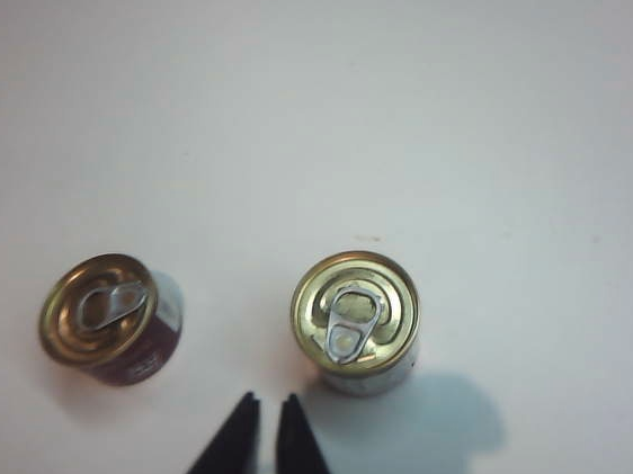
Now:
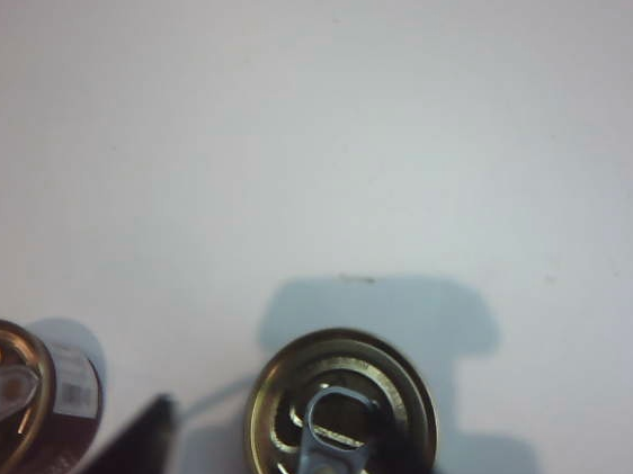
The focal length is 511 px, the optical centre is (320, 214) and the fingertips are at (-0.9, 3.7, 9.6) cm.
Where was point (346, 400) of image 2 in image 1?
[359, 295]
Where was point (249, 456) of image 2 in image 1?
[294, 328]
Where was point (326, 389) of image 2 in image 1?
[346, 289]
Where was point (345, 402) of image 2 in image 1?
[358, 297]
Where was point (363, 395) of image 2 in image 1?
[370, 293]
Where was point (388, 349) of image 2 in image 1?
[388, 264]
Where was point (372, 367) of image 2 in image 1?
[377, 275]
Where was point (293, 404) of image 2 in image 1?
[323, 299]
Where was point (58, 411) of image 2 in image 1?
[158, 315]
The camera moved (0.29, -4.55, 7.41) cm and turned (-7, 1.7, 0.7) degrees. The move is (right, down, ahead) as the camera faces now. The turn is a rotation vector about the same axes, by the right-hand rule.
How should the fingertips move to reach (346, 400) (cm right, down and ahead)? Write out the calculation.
Match in image 1: (359, 295)
Lens distortion: small
Corrected for the turn = (359, 295) rotated by (7, -1.7, -0.7) degrees = (344, 231)
Disparity in y = 231 - 400 = -169 px
Pixels from centre = 231 - 214 = 17 px
Depth = (focal length * move down - pixels from centre * move ahead) / disparity = (511 * (-4.55) - 17 * 7.41) / (-169) = (-2325.05 - 125.97) / (-169) = -2451.02 / (-169) = 14.5 cm
Right of the camera = (x - centre x) * depth / focal length = (346 - 320) * 14.5 / 511 = 0.7 cm
Down from the camera = (y - centre y) * depth / focal length = (400 - 214) * 14.5 / 511 = 5.3 cm
From the fingertips = (right, down, depth) - fingertips = (0.7, 5.3, 14.5) - (-0.9, 3.7, 9.6) = (1.6, 1.6, 4.9) cm
Between the fingers? no
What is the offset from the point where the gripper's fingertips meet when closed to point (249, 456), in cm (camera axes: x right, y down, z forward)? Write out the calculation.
Match in image 1: (294, 328)
Lens distortion: small
Corrected for the turn = (294, 328) rotated by (7, -1.7, -0.7) degrees = (280, 264)
Disparity in y = 264 - 456 = -192 px
Pixels from centre = 264 - 214 = 50 px
Depth = (focal length * move down - pixels from centre * move ahead) / disparity = (511 * (-4.55) - 50 * 7.41) / (-192) = (-2325.05 - 370.5) / (-192) = -2695.55 / (-192) = 14.0 cm
Right of the camera = (x - centre x) * depth / focal length = (249 - 320) * 14.0 / 511 = -1.9 cm
Down from the camera = (y - centre y) * depth / focal length = (456 - 214) * 14.0 / 511 = 6.6 cm
From the fingertips = (right, down, depth) - fingertips = (-1.9, 6.6, 14.0) - (-0.9, 3.7, 9.6) = (-1.0, 2.9, 4.4) cm
Between the fingers? no
